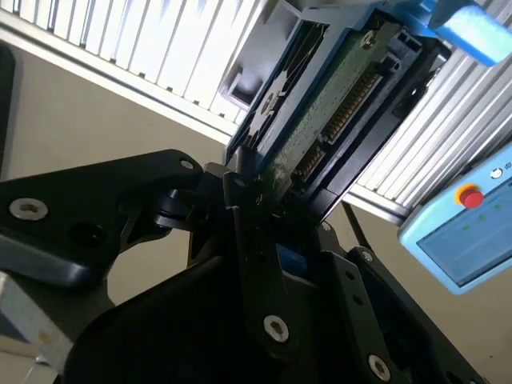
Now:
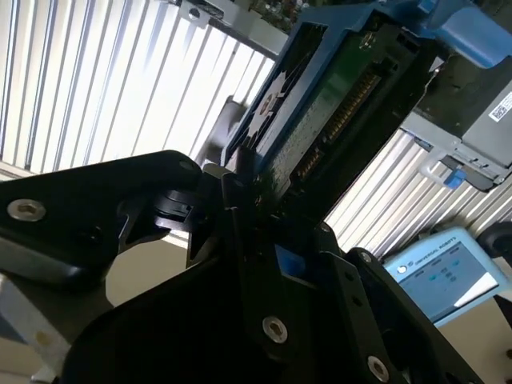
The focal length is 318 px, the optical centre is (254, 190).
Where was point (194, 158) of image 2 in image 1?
[258, 16]
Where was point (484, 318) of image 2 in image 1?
[511, 300]
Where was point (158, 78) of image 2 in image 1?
out of view
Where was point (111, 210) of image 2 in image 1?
on the gripper
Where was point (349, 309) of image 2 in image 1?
on the gripper
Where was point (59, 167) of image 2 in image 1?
[88, 31]
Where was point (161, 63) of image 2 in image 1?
out of view
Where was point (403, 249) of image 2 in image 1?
[493, 154]
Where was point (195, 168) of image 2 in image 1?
on the gripper
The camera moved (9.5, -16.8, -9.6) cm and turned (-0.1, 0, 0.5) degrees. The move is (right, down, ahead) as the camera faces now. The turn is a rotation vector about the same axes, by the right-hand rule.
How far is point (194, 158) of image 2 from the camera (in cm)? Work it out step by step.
In image 1: (258, 16)
Lens distortion: small
Corrected for the turn = (258, 16) rotated by (0.1, 0, -0.5) degrees = (256, 15)
Parallax in y = 15 - 158 = -143 px
Pixels from centre = 15 - 190 = -175 px
Depth = (focal length * move down - pixels from centre * move ahead) / parallax = (318 * (-16.8) - (-175) * (-9.6)) / (-143) = (-5342.4 - 1680) / (-143) = -7022.4 / (-143) = 49.1 cm
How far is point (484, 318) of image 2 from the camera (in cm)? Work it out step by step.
In image 1: (511, 300)
Lens distortion: small
Corrected for the turn = (511, 300) rotated by (0.1, 0, -0.5) degrees = (512, 297)
Parallax in x = 512 - 484 = 28 px
Pixels from centre = 512 - 254 = 258 px
Depth = (focal length * move right - pixels from centre * move ahead) / parallax = (318 * 9.5 - 258 * (-9.6)) / 28 = (3021 - (-2476.8)) / 28 = 5497.8 / 28 = 196.3 cm
